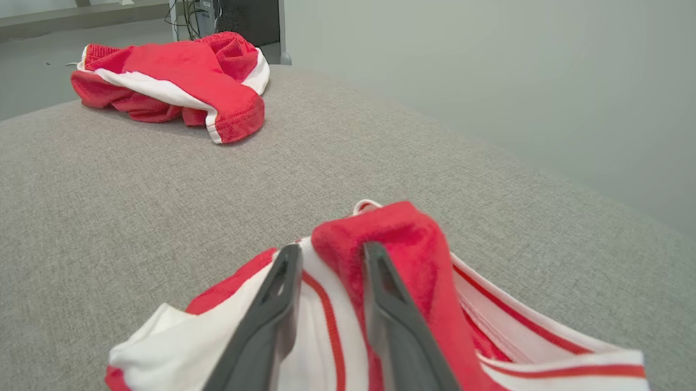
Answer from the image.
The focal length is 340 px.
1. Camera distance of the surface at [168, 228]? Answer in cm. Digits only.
19.9
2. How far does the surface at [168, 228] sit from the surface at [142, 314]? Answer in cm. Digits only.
6.0
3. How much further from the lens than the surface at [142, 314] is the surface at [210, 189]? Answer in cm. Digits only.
7.8
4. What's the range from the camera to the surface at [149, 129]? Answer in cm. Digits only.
30.1
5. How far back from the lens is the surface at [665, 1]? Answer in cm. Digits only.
41.2
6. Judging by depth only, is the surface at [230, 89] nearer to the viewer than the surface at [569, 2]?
yep
